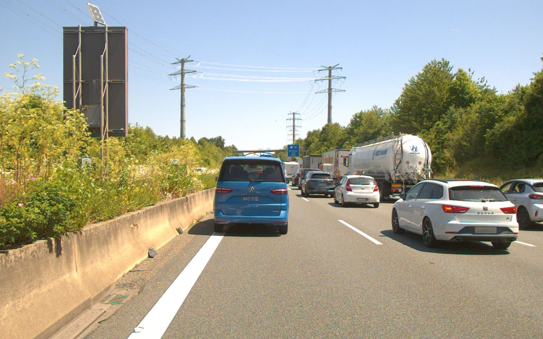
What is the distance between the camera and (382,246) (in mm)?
10960

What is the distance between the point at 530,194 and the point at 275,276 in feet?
35.4

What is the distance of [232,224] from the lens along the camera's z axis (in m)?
12.7

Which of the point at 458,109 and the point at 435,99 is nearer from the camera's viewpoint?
the point at 458,109

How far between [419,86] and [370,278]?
67.2 m

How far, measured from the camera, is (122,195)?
8530 millimetres

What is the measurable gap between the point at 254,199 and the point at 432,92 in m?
56.7

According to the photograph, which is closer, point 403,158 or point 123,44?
point 123,44

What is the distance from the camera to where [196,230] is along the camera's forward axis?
521 inches

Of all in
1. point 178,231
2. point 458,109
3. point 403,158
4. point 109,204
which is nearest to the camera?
point 109,204

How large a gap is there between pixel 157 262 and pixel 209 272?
1.28m

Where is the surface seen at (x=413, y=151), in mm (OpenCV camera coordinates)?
(8031, -956, 29065)

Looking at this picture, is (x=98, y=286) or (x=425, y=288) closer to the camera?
(x=98, y=286)

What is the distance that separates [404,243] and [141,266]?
20.0 ft

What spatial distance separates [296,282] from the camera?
23.1ft

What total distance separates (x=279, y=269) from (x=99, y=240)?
2.84 meters

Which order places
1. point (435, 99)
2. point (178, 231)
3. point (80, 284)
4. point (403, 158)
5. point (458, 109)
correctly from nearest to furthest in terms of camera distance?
1. point (80, 284)
2. point (178, 231)
3. point (403, 158)
4. point (458, 109)
5. point (435, 99)

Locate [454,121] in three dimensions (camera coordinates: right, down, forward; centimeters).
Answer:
(2157, -536, 6081)

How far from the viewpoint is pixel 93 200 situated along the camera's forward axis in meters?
7.23

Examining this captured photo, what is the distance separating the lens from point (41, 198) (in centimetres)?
531

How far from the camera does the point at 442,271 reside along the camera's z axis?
27.0 feet

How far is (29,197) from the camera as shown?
15.9 ft

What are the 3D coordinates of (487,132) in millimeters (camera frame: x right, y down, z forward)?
(18161, -2951, 43444)
